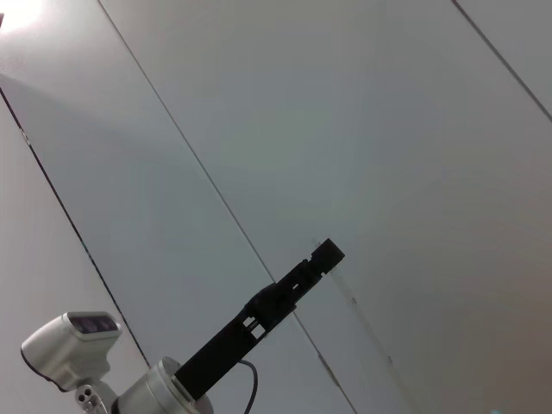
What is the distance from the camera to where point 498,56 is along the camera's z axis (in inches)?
19.55

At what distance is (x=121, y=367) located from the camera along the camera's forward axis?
0.95 meters

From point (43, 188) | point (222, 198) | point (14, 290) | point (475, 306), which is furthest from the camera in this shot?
point (43, 188)

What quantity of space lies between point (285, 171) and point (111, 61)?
1.250ft

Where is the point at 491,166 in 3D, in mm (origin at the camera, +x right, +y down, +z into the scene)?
(205, -41, 516)

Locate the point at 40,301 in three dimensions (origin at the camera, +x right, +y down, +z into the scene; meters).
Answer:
(-0.428, 0.165, 0.934)

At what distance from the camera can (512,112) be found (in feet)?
1.63

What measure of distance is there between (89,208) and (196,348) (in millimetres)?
345

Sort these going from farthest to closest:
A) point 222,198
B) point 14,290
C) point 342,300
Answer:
point 14,290, point 222,198, point 342,300

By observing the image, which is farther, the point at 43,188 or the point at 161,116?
the point at 43,188

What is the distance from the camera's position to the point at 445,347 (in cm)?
58.4

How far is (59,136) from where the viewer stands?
3.310 ft

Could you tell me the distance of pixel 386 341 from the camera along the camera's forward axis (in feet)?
2.07

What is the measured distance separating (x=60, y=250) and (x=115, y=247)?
0.396 feet

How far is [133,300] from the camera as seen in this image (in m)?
0.97

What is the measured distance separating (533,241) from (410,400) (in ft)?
0.82

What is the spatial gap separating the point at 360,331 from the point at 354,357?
39 millimetres

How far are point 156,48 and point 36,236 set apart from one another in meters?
0.46

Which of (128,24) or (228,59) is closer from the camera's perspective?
(228,59)

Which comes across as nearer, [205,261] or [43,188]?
[205,261]

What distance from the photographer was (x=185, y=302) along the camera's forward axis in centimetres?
86.9

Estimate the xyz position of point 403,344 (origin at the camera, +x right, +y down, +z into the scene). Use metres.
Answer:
(0.143, 0.161, 0.618)

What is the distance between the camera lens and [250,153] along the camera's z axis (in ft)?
2.31
